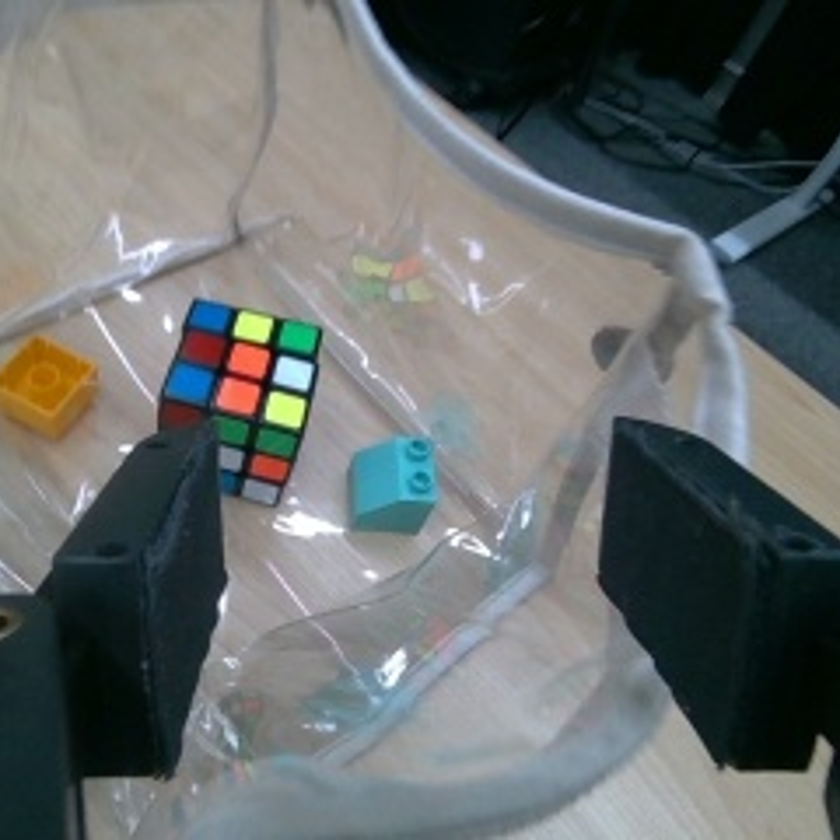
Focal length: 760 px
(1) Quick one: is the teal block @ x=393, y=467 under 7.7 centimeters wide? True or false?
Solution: true
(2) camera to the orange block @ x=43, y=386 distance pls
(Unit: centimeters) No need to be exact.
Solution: 32
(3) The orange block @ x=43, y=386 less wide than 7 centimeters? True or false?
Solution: true
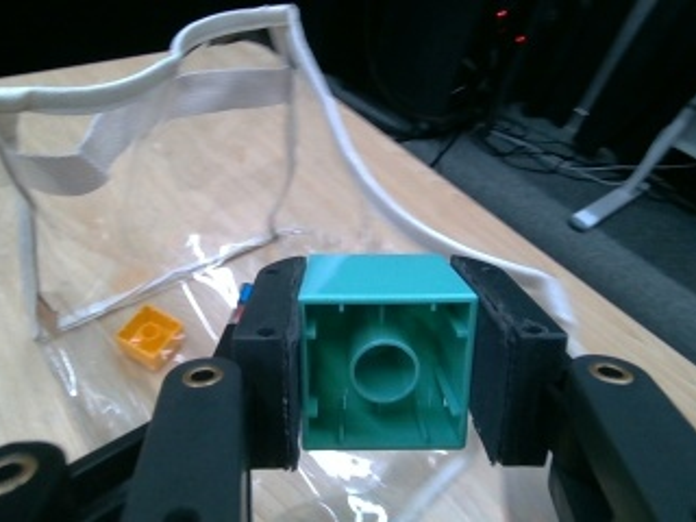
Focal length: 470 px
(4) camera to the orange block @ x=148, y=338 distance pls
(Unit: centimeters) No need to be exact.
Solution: 32
